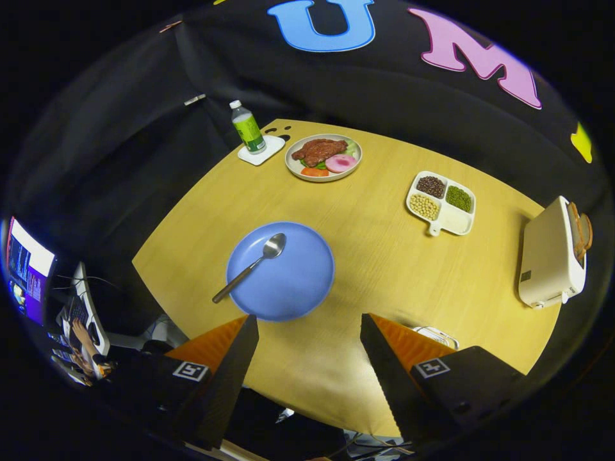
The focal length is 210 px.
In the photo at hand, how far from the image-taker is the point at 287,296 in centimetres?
33.8

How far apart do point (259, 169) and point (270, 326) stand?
0.461 metres

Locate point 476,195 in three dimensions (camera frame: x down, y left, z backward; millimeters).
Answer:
(-106, -419, -390)

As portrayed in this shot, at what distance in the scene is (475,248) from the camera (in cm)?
32.4

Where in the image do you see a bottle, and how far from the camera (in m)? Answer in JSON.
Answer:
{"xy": [247, 127], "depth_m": 0.515}

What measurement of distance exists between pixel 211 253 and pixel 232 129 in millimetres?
802

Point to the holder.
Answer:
(437,334)

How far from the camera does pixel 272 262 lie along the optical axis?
15.04 inches

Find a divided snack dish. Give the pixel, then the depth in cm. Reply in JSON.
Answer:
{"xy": [441, 202], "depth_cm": 37.7}

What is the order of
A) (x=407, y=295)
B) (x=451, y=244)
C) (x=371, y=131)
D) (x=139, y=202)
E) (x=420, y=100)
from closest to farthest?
(x=407, y=295)
(x=451, y=244)
(x=420, y=100)
(x=371, y=131)
(x=139, y=202)

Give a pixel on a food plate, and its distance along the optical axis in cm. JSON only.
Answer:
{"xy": [323, 157], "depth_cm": 50.6}

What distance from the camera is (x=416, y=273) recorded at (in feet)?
1.074

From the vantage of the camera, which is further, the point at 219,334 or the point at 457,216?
the point at 457,216

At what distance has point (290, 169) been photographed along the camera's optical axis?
1.638ft

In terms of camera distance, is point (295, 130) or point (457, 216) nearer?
point (457, 216)

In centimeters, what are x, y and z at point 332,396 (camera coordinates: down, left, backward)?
(29.9, -3.8, -22.8)

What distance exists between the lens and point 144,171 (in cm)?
67.5

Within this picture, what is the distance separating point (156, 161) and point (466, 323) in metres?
1.181

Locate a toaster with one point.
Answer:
[552, 256]

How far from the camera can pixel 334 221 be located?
16.54 inches

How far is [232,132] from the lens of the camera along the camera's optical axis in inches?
35.72

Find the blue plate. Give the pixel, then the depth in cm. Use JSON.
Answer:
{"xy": [293, 282], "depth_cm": 35.3}

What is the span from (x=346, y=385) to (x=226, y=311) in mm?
261
